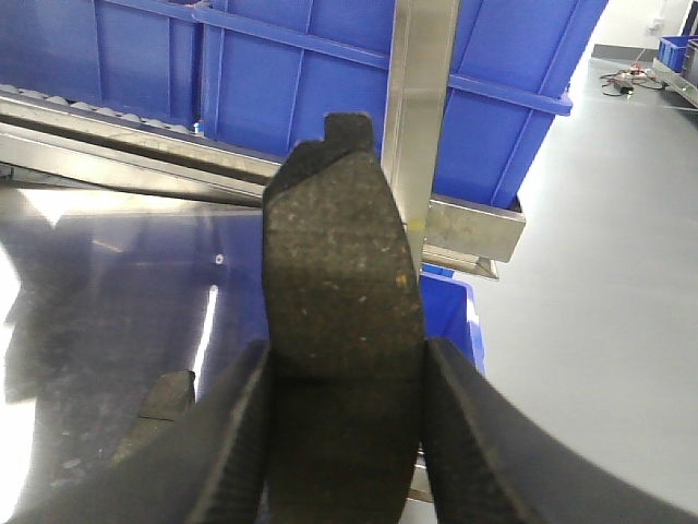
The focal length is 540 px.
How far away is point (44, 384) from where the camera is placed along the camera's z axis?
1.372 ft

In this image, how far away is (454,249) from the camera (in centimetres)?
72.9

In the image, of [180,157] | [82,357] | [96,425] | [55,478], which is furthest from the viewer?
[180,157]

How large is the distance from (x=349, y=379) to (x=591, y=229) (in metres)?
2.416

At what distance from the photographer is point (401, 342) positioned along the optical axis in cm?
11.3

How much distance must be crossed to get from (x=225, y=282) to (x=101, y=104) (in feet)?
1.335

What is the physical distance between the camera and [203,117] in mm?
732

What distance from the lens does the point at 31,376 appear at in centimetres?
42.5

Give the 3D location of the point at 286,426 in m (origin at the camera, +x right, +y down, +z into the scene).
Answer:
(-0.013, 0.039, 0.116)

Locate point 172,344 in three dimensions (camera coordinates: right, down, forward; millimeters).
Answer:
(-150, 85, 462)

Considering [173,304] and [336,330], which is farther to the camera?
[173,304]

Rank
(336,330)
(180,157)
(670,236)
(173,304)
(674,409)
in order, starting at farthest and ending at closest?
(670,236)
(674,409)
(180,157)
(173,304)
(336,330)

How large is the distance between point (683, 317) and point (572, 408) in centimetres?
66.5

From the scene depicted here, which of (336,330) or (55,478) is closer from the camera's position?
(336,330)

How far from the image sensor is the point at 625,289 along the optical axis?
1.956 m

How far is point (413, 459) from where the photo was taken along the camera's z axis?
0.121 m

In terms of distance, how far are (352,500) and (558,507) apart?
71 mm

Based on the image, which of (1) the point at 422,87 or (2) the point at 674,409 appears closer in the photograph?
(1) the point at 422,87

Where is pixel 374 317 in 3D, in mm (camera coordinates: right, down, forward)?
(5, 15, 112)

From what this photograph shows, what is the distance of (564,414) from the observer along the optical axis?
147.2 centimetres

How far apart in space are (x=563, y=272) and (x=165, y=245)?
176.1cm

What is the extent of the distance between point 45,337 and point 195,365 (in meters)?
0.133

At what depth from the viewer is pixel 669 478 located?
1.321m
